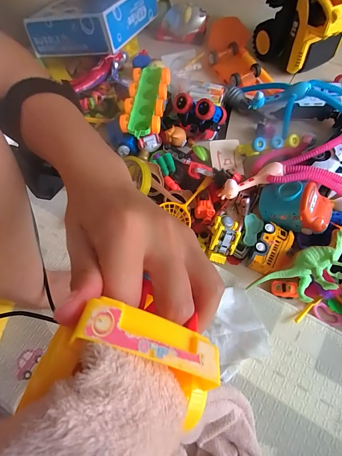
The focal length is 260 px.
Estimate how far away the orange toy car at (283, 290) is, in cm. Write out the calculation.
Edges: (270, 289), (297, 289)
True size ≈ 4.9 cm
Size in the image = 297 - 270 = 27 px
Distance from the camera = focal length · true size / size in the image = 260 · 4.9 / 27 = 47.2 cm
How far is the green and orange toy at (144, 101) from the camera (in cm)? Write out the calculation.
Edges: (155, 63), (136, 138)
True size ≈ 17.1 cm
Size in the image = √((155 - 136)² + (138 - 63)²) = 77 px
Distance from the camera = focal length · true size / size in the image = 260 · 17.1 / 77 = 57.7 cm
